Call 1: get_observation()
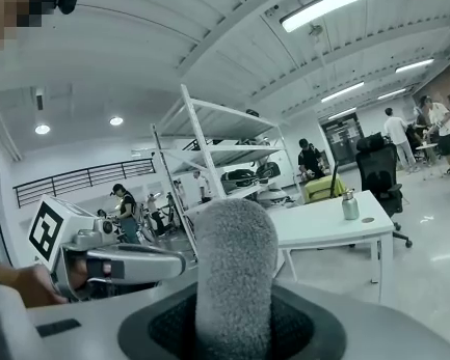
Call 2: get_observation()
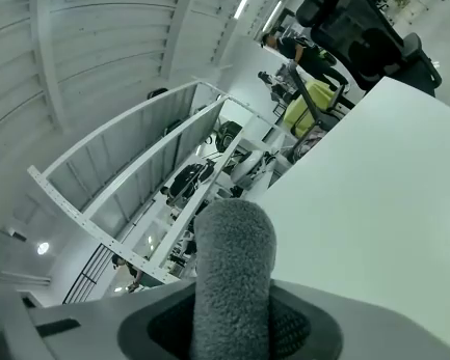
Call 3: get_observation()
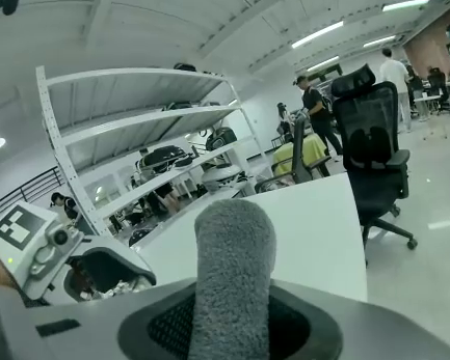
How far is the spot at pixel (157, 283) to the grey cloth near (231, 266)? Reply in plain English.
About 0.40 m apart.

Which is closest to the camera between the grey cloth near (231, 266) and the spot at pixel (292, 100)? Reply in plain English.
The grey cloth near (231, 266) is closer.

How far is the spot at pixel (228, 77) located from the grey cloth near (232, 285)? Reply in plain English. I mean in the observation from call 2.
Close to 6.19 m.

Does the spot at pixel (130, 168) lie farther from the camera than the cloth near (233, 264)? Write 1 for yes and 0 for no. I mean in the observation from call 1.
1

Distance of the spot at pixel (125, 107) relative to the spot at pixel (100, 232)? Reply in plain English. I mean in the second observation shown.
roughly 2.45 m

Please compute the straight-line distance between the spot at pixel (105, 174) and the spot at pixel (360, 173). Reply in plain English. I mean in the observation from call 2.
I get 1.66 m.

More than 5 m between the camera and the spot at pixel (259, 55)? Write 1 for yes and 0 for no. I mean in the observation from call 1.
0

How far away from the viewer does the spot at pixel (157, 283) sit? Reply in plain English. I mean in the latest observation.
About 0.34 m from the camera.

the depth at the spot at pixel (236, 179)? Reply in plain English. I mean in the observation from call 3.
Maybe 1.60 m.

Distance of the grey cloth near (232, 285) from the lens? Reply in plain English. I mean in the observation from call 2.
Close to 0.06 m.

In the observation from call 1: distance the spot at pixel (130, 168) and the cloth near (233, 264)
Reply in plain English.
Roughly 7.83 m in a straight line.

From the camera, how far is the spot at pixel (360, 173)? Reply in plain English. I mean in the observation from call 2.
0.21 m, roughly.

